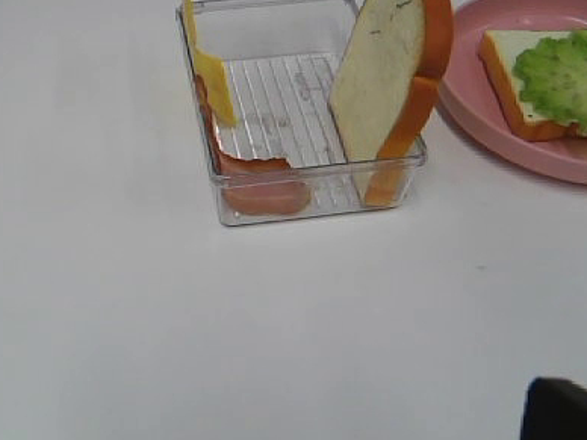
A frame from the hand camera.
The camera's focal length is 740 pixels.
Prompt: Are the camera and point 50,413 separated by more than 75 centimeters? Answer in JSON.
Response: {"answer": false}

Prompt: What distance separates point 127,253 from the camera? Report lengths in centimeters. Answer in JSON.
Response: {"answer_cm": 45.7}

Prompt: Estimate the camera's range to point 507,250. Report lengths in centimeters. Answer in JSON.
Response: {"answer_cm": 48.5}

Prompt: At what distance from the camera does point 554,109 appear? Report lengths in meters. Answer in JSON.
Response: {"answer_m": 0.537}

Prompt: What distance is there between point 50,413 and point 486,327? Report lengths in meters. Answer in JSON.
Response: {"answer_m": 0.249}

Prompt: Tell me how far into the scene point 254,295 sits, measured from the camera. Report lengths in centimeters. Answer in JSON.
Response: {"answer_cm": 44.4}

